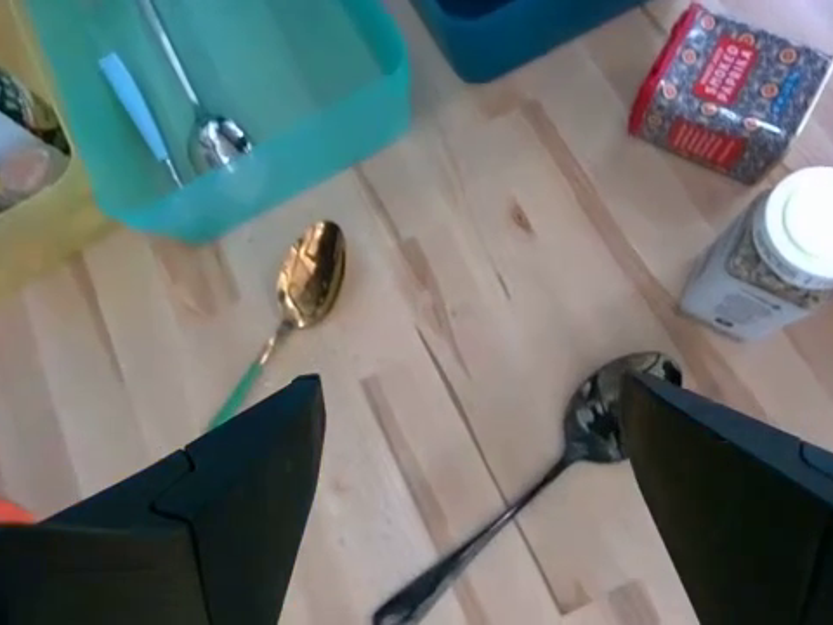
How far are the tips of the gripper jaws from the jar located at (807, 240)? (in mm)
167 mm
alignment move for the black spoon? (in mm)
72 mm to the right, then 100 mm down
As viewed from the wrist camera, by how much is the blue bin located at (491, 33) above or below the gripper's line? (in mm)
89 mm up
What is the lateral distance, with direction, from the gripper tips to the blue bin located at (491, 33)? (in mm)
23 mm to the right
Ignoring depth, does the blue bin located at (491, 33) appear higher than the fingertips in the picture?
yes
